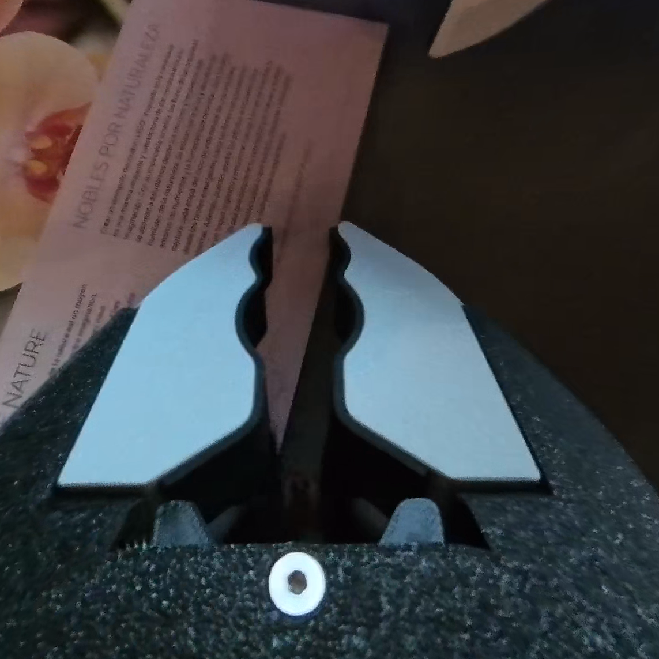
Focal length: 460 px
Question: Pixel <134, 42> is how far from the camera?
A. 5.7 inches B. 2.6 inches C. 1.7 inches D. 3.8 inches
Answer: A. 5.7 inches

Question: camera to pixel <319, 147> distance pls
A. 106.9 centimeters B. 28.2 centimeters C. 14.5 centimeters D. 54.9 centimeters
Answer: C. 14.5 centimeters

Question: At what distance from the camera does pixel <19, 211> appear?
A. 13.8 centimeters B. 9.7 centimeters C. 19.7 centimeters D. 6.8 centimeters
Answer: A. 13.8 centimeters

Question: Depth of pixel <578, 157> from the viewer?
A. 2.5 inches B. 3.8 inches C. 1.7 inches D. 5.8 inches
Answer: D. 5.8 inches

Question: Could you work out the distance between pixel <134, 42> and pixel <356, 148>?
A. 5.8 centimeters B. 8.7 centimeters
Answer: B. 8.7 centimeters

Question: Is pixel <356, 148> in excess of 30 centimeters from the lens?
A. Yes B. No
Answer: B. No

